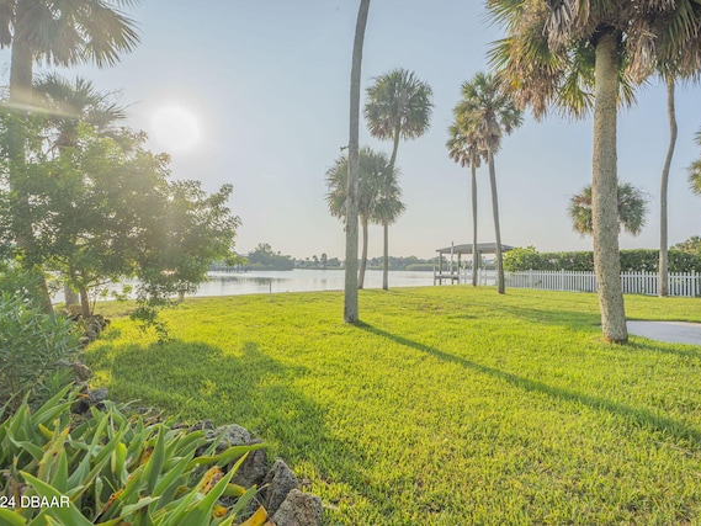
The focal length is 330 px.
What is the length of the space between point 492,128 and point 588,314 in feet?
30.1

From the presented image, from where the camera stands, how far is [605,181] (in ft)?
16.2

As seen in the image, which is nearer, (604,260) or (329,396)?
(329,396)

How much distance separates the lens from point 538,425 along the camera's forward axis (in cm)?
258

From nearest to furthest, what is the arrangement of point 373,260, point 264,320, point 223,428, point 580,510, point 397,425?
point 580,510, point 223,428, point 397,425, point 264,320, point 373,260

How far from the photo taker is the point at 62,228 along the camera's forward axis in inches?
191

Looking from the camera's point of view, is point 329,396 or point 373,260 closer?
point 329,396

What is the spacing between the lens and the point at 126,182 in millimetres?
4993

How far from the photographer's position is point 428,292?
46.5 feet

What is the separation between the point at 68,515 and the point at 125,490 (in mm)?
214

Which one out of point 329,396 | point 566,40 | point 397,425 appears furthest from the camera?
point 566,40

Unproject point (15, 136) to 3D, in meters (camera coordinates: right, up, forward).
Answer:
(-4.72, 1.79, 4.87)

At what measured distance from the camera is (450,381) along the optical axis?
11.9ft

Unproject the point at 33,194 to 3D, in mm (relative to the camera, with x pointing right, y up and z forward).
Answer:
(-4324, 944, 4716)

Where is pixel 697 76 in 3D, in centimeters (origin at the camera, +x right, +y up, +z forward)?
(541, 289, 489)

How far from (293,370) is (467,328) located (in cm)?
387

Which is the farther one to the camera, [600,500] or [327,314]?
[327,314]

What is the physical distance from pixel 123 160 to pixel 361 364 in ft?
15.0

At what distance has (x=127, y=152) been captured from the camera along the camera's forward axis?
18.0ft

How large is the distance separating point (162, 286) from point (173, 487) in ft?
15.2

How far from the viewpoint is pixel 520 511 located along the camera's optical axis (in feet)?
5.52

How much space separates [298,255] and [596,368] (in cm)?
4937

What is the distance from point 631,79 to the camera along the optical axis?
5332 millimetres
